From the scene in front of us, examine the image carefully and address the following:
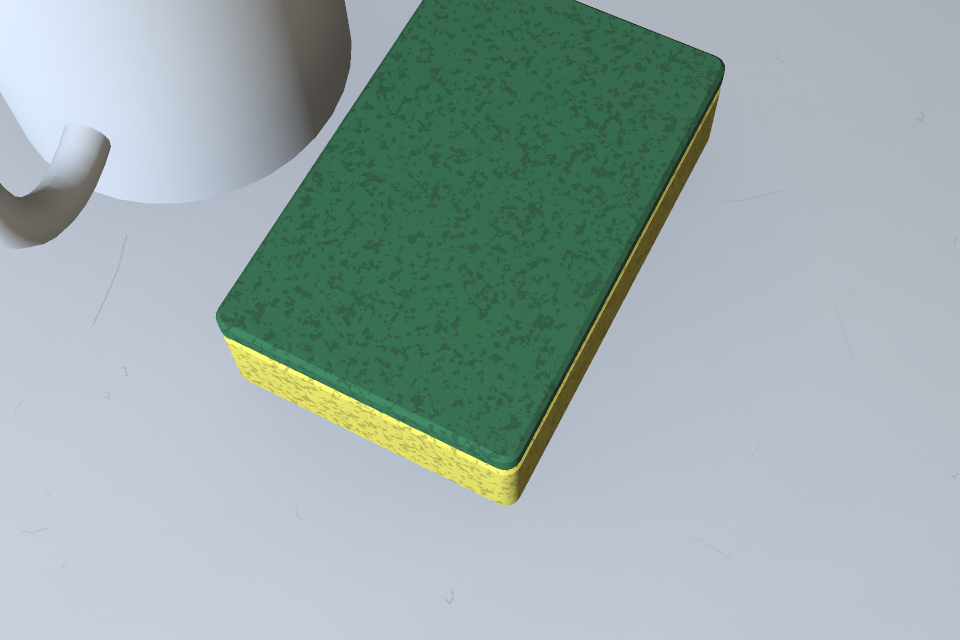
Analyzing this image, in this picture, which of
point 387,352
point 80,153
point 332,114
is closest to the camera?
point 387,352

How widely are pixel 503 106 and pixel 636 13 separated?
0.204 ft

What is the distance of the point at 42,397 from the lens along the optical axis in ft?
0.936

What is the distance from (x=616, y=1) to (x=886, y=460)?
126 mm

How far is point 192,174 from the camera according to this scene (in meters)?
0.295

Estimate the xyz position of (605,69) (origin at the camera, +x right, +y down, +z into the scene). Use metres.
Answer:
(0.026, -0.052, 0.283)

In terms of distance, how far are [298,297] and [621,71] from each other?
0.082m

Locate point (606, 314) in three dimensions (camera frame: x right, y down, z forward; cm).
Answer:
(2.5, -0.1, 27.4)

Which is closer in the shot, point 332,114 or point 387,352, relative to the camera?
point 387,352

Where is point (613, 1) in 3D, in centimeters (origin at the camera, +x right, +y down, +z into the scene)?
(3.2, -7.6, 32.6)

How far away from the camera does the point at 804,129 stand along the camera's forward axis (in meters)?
0.309

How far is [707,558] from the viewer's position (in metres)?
0.267

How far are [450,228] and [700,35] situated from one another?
0.303 ft

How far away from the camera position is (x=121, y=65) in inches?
10.16

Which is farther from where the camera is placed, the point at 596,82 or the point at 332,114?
the point at 332,114

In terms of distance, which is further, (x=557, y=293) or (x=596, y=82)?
(x=596, y=82)

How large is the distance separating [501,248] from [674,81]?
0.173 feet

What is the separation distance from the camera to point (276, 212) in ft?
0.995

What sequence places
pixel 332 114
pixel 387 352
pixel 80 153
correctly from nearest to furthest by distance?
1. pixel 387 352
2. pixel 80 153
3. pixel 332 114

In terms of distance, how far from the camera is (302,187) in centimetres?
27.3

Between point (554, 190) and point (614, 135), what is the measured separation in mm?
18

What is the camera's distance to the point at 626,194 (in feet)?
0.887

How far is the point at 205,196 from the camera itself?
0.997 feet
